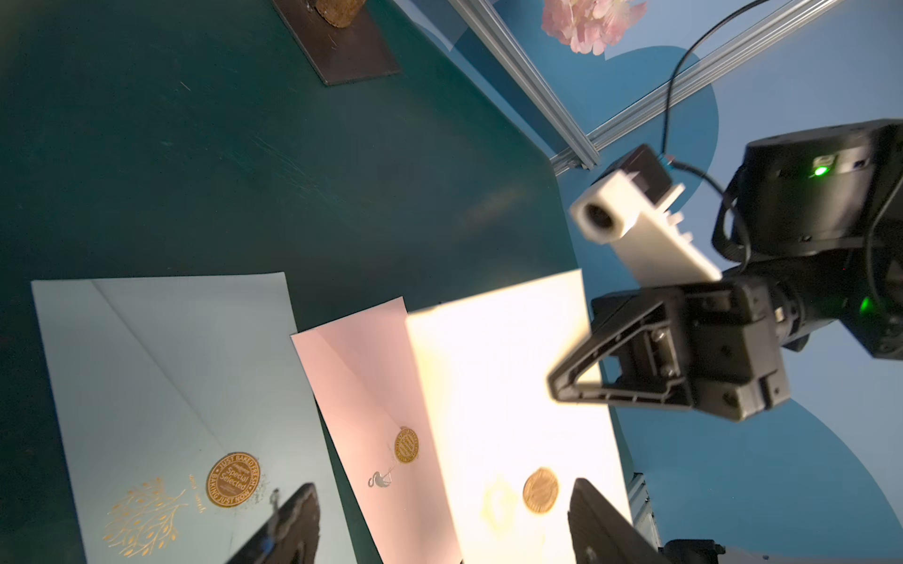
What lateral offset separates the gold round seal near 406,441 from the gripper's fingertips?
1: 0.032 meters to the right 2: 0.032 meters to the left
2: 0.032 meters to the left
Still short of the gold round seal near 406,441 after the jaws advance 0.06 meters straight ahead?
1: No 2: Yes
2: Yes
